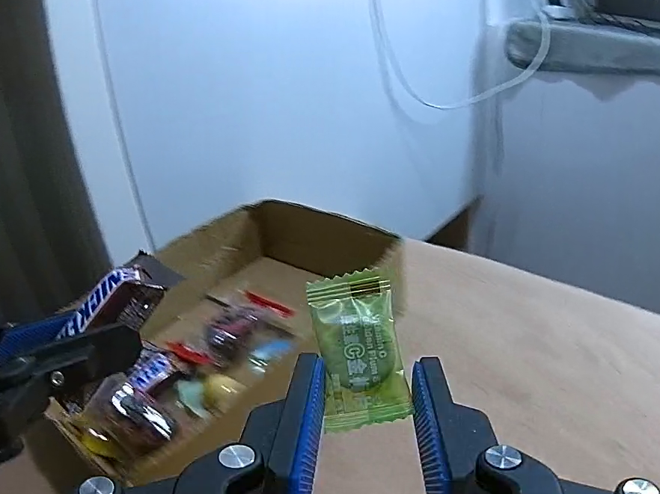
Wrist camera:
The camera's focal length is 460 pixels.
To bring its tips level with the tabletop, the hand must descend 5.2 inches.
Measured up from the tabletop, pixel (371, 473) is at 0.0 inches.
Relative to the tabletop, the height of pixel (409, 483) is 0.0 inches.
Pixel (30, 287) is 1.2 inches above the tabletop.
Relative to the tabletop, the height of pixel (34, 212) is 4.0 inches.
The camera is 9.0 inches above the tabletop.
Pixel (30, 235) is 3.2 inches above the tabletop.
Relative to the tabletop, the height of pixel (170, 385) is 0.6 inches.
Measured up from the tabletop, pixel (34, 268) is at 1.8 inches.
